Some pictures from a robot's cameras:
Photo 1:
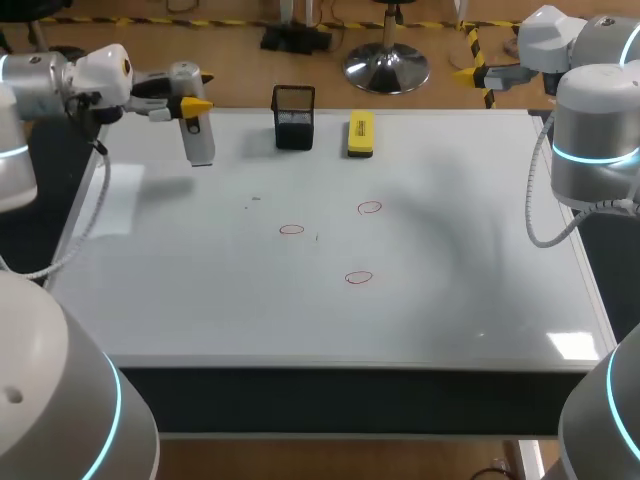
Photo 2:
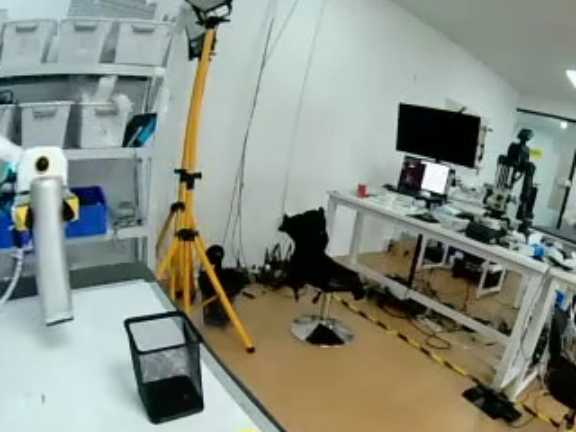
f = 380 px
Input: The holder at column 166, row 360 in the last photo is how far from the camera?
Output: 0.36 meters
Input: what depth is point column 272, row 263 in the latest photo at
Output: 2.96 meters
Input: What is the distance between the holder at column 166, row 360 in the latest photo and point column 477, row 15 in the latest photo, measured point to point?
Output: 3.79 meters
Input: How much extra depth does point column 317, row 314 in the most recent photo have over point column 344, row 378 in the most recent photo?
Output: 0.69 meters
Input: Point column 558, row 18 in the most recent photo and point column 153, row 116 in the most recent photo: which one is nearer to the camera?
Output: Point column 153, row 116 in the most recent photo
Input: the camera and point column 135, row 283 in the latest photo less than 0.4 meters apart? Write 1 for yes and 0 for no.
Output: 0
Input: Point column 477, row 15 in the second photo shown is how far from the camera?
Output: 2.94 meters
